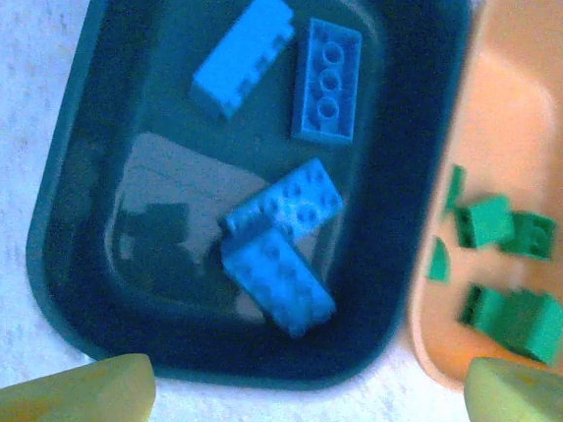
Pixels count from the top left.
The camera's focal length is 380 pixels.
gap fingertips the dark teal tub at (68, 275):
11.7 cm.
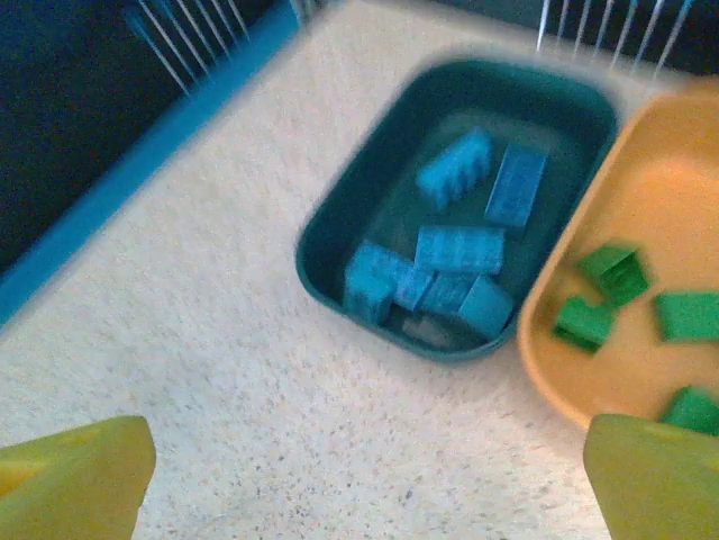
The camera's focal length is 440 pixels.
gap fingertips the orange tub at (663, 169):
34.8 cm.
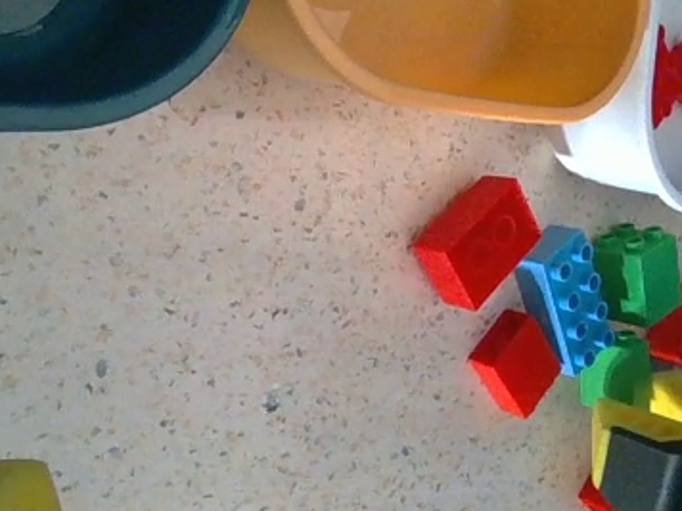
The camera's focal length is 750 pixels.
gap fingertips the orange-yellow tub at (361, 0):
20.8 cm.
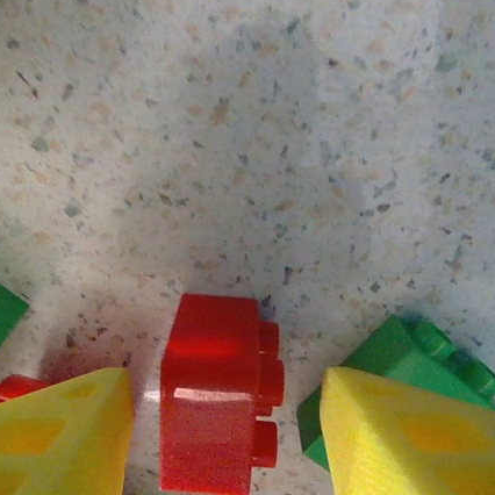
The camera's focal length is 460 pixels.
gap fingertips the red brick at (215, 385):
0.4 cm.
